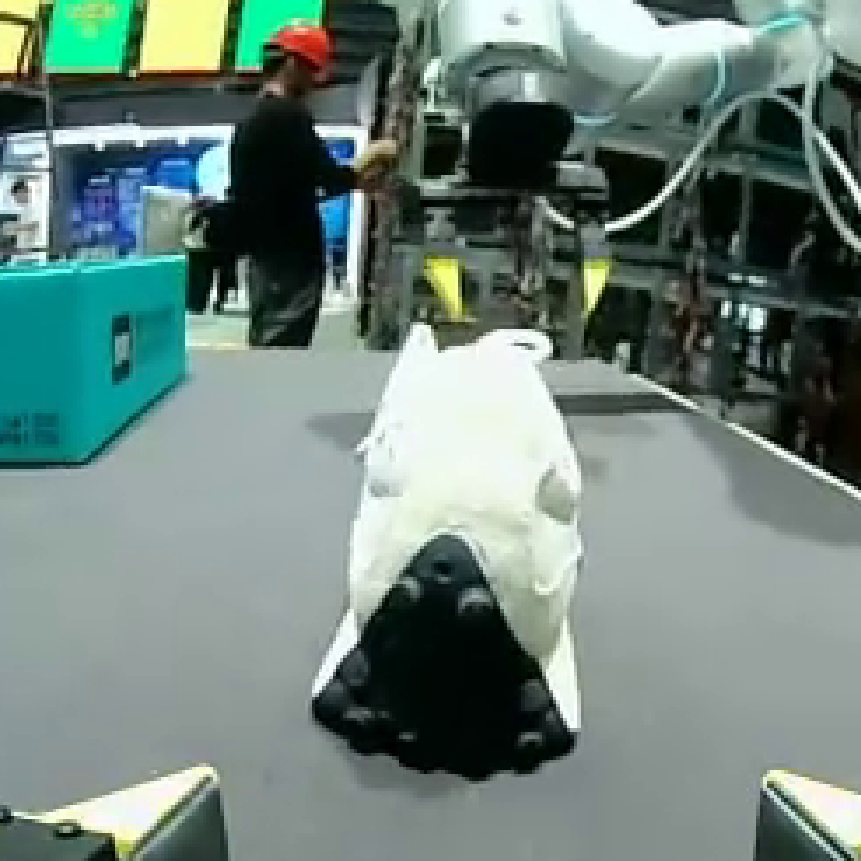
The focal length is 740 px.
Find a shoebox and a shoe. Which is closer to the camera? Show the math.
Shoebox: at (26, 362), depth ≈ 42.9 cm
Shoe: at (453, 677), depth ≈ 22.0 cm
Comparison: 22.0 < 42.9
Answer: shoe
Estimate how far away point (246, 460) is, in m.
0.51
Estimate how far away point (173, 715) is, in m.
0.23
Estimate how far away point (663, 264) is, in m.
2.57
